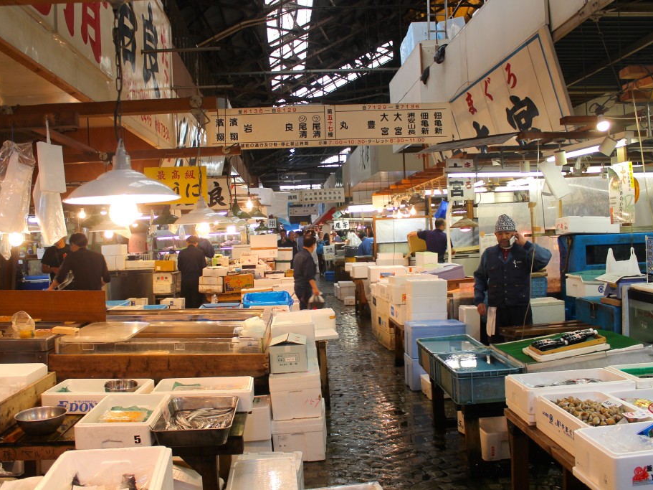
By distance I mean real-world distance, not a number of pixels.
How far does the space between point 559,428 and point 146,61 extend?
265 inches

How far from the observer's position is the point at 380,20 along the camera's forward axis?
1381 cm

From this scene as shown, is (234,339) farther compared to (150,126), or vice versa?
(150,126)

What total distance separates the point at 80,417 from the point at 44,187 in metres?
1.57

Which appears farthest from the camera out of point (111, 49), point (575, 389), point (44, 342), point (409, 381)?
point (409, 381)

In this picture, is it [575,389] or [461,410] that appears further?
[461,410]

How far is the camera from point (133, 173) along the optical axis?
3.04m

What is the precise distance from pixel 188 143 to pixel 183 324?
21.9 feet

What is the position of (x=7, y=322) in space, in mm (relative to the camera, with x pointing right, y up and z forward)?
(-2824, -685, 4201)

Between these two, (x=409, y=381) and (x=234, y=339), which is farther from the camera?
(x=409, y=381)

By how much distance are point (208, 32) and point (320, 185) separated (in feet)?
106

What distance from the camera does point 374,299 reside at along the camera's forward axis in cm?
1014

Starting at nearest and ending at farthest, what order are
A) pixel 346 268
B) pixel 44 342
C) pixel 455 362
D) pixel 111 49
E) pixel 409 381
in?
1. pixel 44 342
2. pixel 455 362
3. pixel 111 49
4. pixel 409 381
5. pixel 346 268

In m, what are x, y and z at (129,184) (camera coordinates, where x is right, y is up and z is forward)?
(-1.19, 0.36, 2.88)

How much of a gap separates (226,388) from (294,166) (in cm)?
3129

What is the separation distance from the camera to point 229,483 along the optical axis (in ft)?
8.81

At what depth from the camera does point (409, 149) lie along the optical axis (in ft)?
43.6

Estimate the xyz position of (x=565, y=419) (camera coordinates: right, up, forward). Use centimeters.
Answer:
(135, -99, 275)

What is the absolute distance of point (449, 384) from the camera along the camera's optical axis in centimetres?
440

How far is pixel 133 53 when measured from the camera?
6172 mm

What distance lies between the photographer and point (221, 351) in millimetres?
3913

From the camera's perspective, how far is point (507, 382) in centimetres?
346

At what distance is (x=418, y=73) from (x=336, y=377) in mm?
7020
